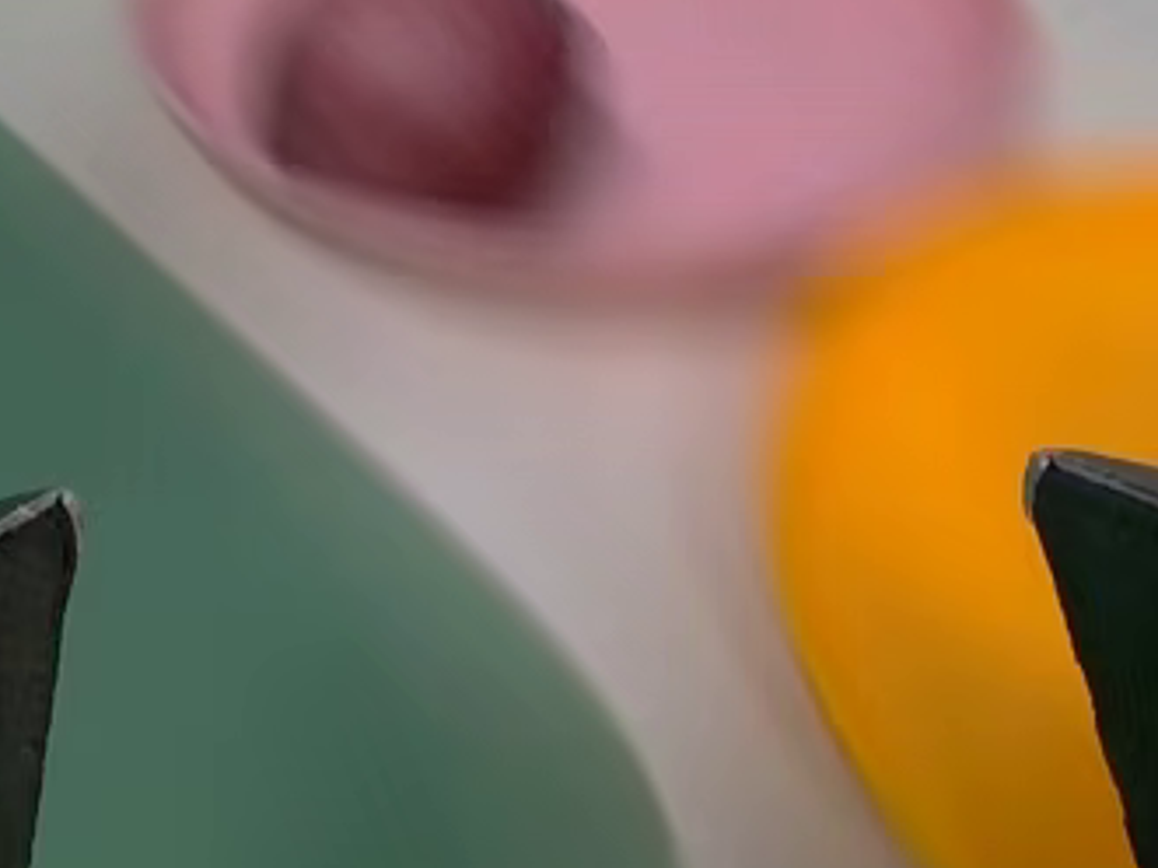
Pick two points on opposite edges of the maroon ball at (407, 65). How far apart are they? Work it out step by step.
True span ≈ 6.1 cm
Edges: (282, 48), (579, 90)
Span in the image = √((579 − 282)² + (90 − 48)²) = 300 px
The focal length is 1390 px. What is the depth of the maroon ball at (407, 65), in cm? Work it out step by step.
Depth = focal length × true span ÷ span in the image = 1390 × 6.1 ÷ 300 = 28.3 cm
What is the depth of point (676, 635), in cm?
21.7
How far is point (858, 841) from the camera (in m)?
0.19
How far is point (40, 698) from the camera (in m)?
0.09
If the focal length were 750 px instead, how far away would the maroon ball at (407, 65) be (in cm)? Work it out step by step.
Depth = focal length × true span ÷ span in the image = 750 × 6.1 ÷ 300 = 15.2 cm
